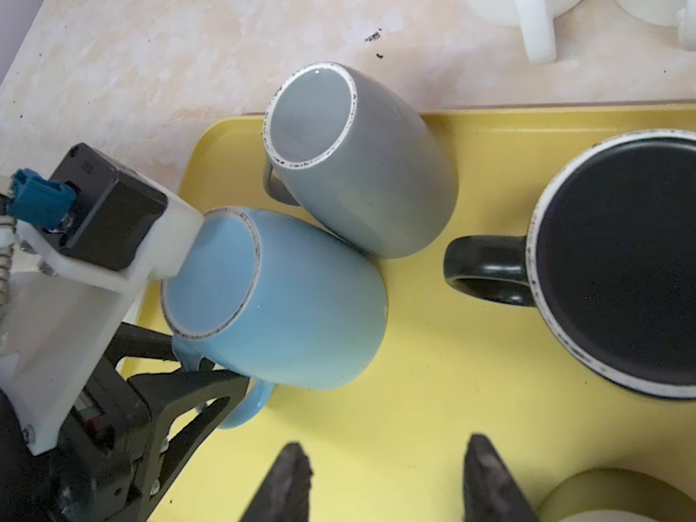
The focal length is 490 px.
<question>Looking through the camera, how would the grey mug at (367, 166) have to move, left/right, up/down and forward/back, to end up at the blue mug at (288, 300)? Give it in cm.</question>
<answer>3.6 to the left; 5.7 down; 0.8 back</answer>
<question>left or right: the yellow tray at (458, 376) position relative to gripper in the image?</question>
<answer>right</answer>
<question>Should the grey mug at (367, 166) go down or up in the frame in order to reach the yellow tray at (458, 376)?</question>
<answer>down</answer>
